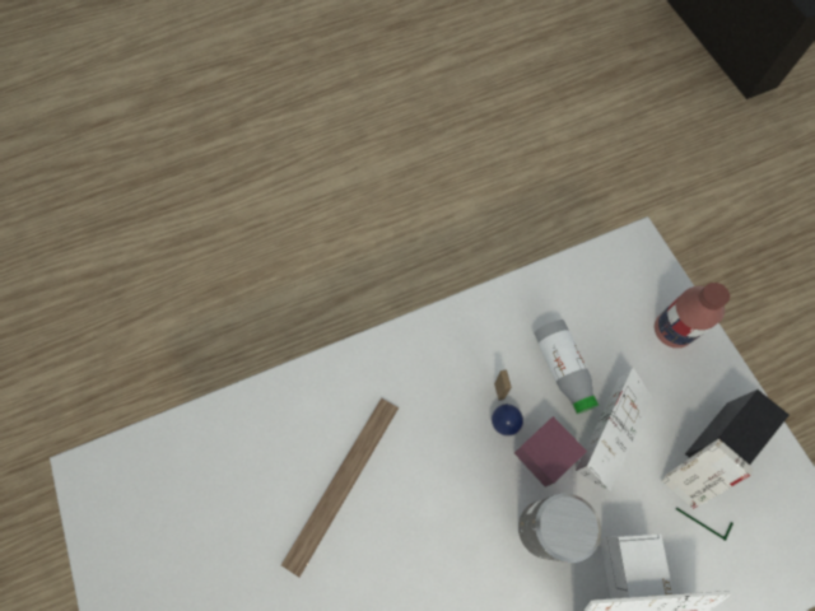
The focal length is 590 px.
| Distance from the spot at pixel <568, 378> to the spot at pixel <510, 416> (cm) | 8.9 cm |
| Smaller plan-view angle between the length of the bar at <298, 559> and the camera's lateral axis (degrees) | 60 deg |
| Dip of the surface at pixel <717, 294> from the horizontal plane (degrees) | 0 deg |
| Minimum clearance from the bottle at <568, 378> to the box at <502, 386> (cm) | 6.4 cm |
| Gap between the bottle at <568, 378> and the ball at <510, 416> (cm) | 5.9 cm |
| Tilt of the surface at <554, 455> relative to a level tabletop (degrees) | 0 deg |
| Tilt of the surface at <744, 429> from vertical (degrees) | 90 deg |
